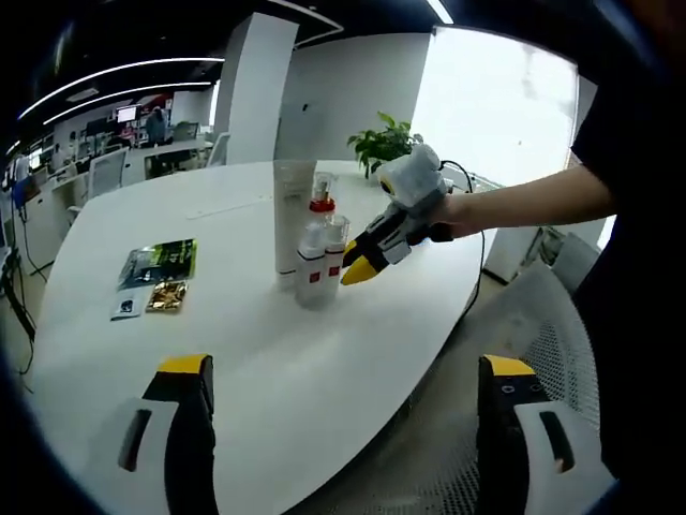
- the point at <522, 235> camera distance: 1785 mm.
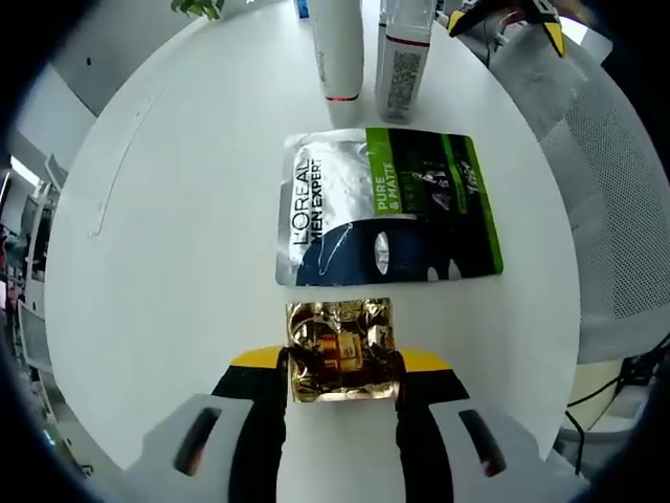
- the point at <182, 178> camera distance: 165 mm.
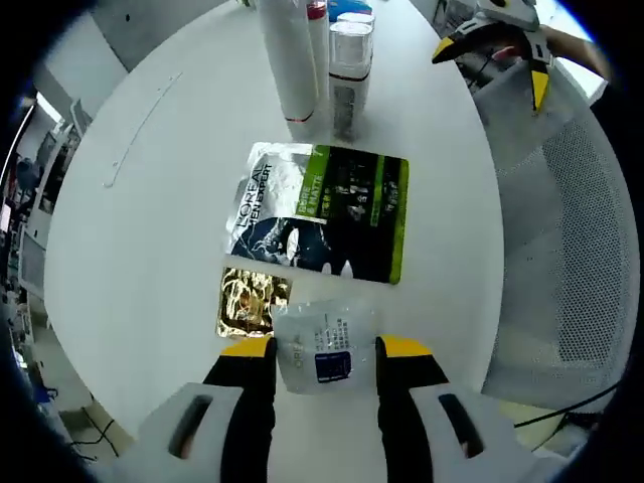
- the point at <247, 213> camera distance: 186 mm.
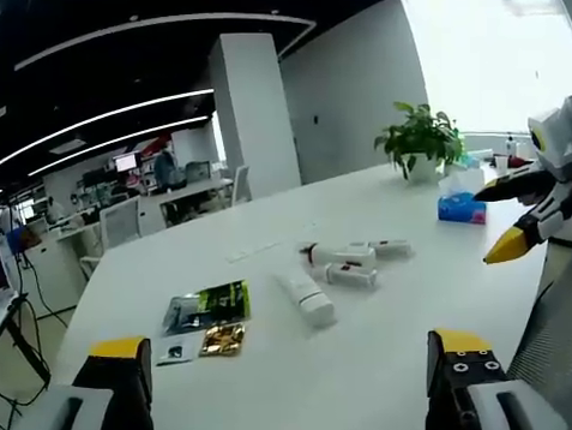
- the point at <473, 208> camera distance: 492 mm.
